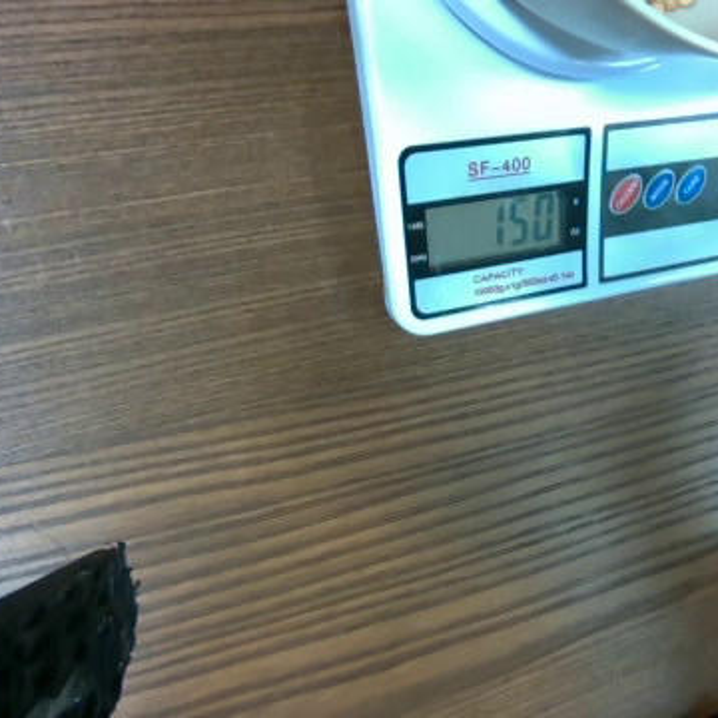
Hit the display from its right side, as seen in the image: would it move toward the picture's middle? Yes
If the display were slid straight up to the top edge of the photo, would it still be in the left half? No
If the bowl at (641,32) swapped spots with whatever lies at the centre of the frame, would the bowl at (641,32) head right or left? Left
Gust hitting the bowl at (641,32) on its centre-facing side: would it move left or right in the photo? Right
